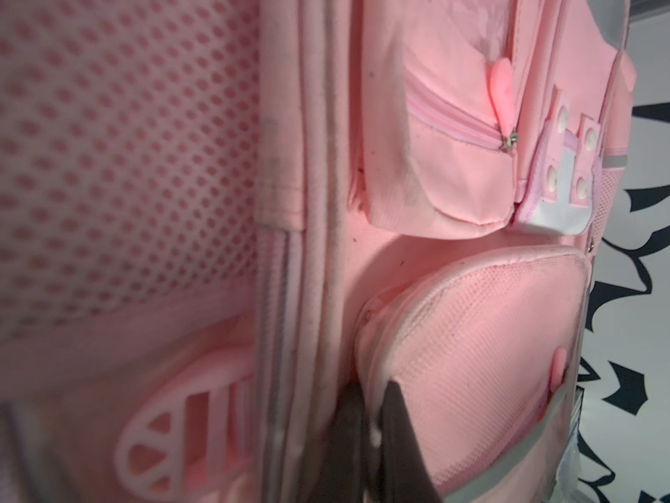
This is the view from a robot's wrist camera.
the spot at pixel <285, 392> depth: 8.1cm
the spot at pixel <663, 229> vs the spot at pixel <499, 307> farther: The spot at pixel <663, 229>
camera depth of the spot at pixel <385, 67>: 6.5cm
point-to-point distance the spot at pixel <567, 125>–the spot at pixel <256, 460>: 19.6cm
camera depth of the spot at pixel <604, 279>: 53.0cm
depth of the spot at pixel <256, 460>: 8.5cm
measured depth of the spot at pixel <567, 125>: 13.6cm
